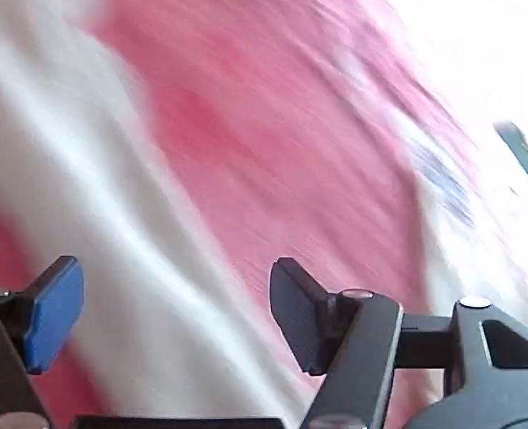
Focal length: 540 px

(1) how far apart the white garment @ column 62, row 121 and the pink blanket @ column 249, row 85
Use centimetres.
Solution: About 16.8cm
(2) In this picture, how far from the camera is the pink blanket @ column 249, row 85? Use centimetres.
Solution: About 36.6cm
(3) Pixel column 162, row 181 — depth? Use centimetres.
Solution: About 25.4cm
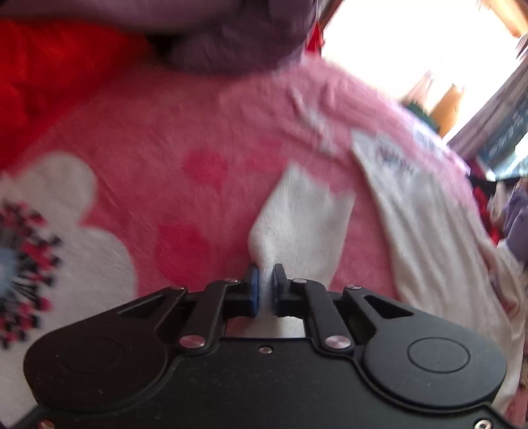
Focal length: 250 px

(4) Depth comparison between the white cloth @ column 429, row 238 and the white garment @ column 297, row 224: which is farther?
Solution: The white cloth
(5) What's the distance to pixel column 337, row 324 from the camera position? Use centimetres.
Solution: About 7.0cm
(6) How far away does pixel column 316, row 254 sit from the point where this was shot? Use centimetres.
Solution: About 19.7cm
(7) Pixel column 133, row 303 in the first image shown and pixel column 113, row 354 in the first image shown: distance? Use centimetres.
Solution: About 2.1cm
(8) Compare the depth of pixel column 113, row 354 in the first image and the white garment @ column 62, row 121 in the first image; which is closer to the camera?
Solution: Pixel column 113, row 354 in the first image
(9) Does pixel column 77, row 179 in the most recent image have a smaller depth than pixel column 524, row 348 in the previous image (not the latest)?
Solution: No
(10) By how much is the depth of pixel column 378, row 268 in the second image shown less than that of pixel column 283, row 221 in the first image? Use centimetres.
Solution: 9.4cm
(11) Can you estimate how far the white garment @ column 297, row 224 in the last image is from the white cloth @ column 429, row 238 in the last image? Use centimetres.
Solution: About 21.0cm
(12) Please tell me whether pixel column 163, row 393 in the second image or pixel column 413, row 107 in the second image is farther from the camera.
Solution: Pixel column 413, row 107 in the second image
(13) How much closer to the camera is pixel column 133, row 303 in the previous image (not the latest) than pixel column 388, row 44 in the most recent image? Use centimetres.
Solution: 210.2cm
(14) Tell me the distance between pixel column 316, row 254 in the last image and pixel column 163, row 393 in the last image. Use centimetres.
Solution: About 17.0cm
